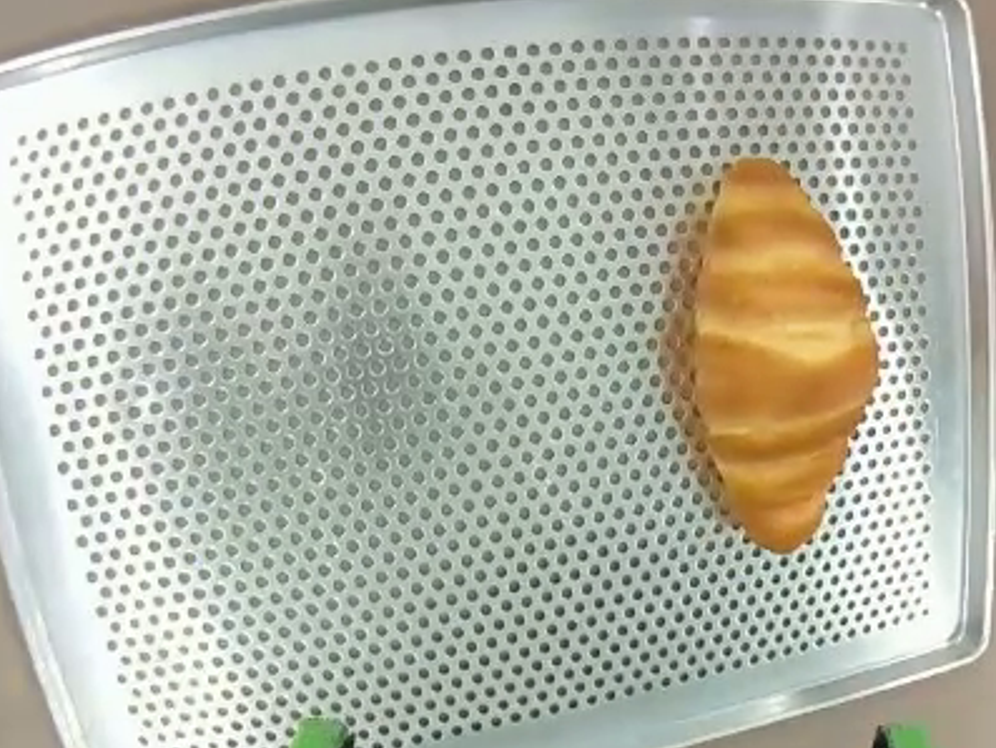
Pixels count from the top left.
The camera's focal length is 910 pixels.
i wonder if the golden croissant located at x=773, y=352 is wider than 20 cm nope
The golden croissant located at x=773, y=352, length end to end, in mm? Roughly 141 mm at its longest.
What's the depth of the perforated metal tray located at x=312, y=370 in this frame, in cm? The camera is 30.5 cm from the perforated metal tray located at x=312, y=370.
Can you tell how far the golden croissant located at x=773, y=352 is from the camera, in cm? That's 30.0 cm.
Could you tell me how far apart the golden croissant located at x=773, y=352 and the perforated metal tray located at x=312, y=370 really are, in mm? Close to 159 mm.
